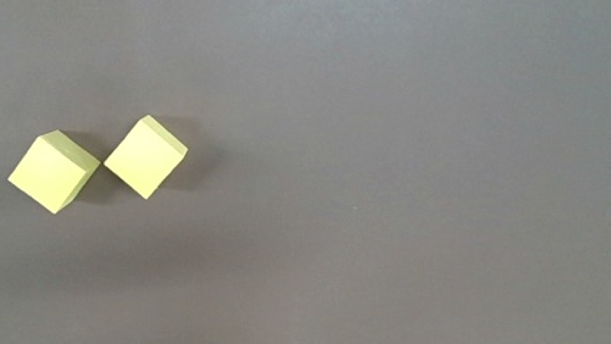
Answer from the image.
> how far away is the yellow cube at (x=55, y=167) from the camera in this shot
Roughly 59 cm.
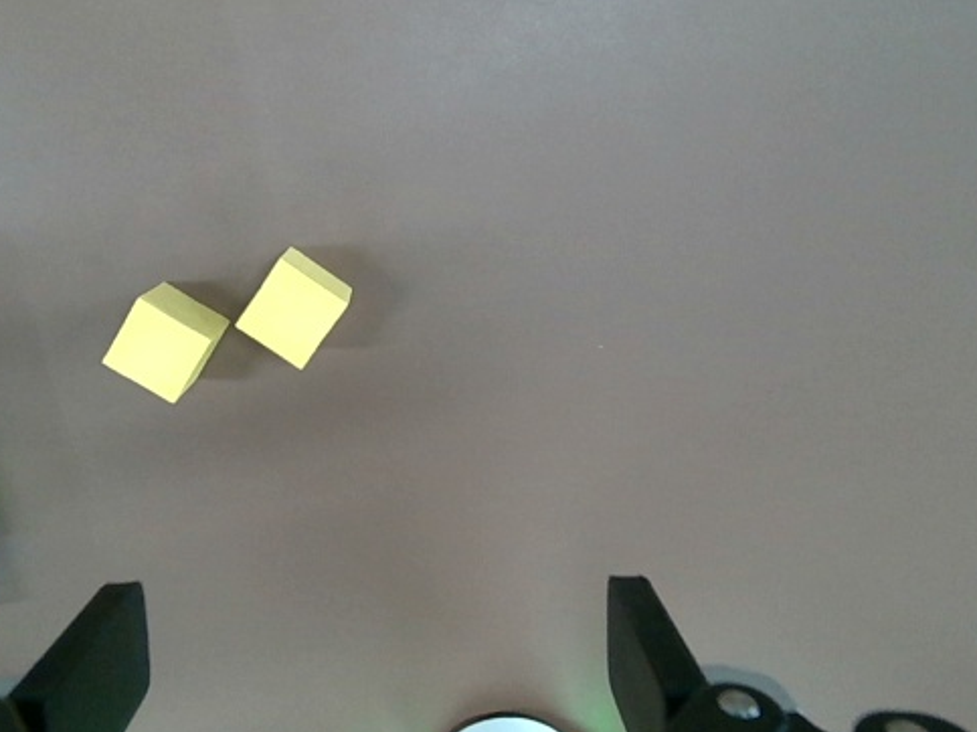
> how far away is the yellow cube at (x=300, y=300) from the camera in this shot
Roughly 58 cm.
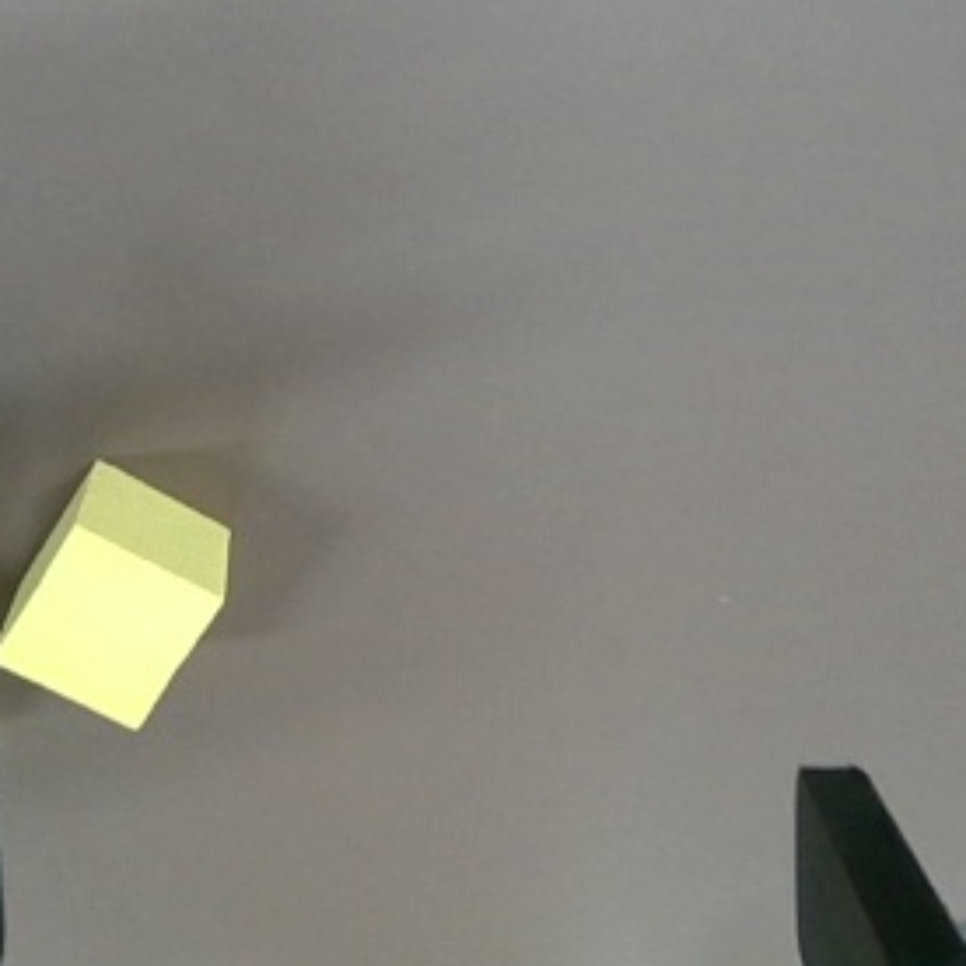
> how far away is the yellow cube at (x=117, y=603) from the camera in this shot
Roughly 48 cm.
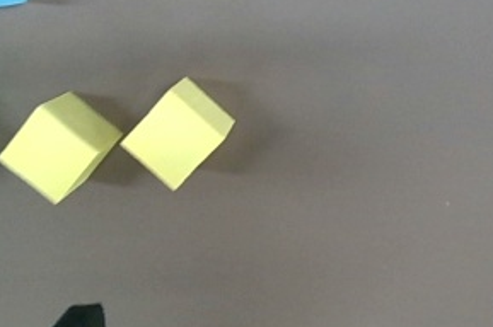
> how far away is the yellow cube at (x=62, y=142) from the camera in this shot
Roughly 54 cm.
